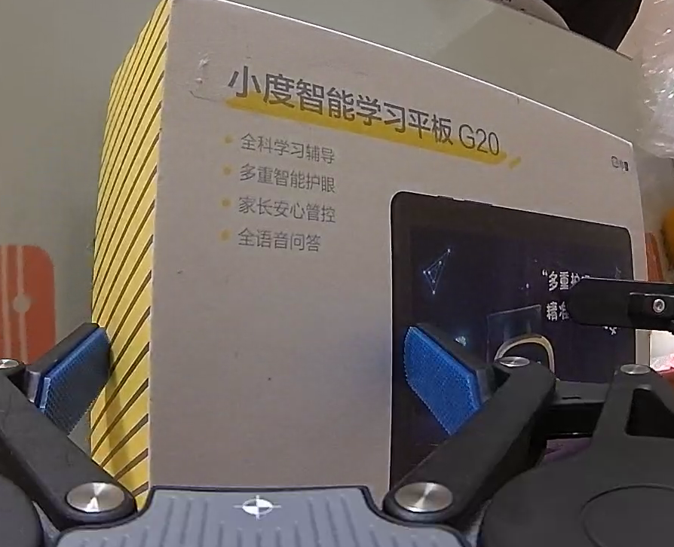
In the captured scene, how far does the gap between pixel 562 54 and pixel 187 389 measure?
0.548m

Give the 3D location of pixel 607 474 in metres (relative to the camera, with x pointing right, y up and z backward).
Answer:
(0.037, -0.028, -0.067)

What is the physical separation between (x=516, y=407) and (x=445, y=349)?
0.132ft

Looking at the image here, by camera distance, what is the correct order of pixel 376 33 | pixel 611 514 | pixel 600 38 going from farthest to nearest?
pixel 600 38 → pixel 376 33 → pixel 611 514

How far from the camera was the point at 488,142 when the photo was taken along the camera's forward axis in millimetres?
184

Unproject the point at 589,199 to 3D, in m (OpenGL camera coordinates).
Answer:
(0.106, 0.028, -0.217)

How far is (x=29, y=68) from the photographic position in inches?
9.50

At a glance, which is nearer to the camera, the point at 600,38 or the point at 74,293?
the point at 74,293

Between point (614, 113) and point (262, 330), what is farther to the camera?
point (614, 113)

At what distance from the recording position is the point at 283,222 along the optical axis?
0.457 feet

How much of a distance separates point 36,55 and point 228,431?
22.9cm

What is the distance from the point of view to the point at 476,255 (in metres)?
0.175

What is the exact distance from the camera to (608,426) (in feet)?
0.260

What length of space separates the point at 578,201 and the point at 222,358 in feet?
0.516

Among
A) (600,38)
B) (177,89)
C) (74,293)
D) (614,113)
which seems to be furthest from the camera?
(600,38)

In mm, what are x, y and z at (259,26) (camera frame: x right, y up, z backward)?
(-20, 67, -141)

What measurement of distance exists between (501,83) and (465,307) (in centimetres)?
34.0

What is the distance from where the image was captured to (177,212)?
0.410 ft

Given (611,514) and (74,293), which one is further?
(74,293)

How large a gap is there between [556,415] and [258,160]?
92mm

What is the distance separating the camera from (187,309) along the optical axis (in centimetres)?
12.4

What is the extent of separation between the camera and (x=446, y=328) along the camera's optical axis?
164 mm

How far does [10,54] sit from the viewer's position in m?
0.236
